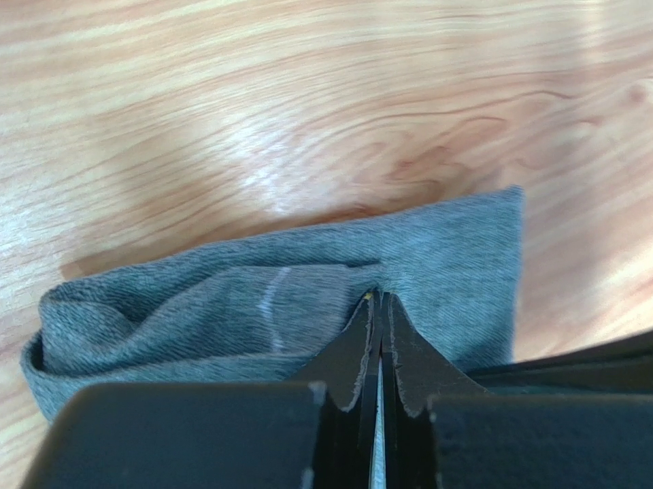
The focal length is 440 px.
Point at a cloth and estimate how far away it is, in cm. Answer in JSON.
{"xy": [222, 313], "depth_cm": 12.2}
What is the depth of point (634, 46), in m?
0.194
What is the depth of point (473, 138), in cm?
16.6
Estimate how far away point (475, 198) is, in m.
0.154
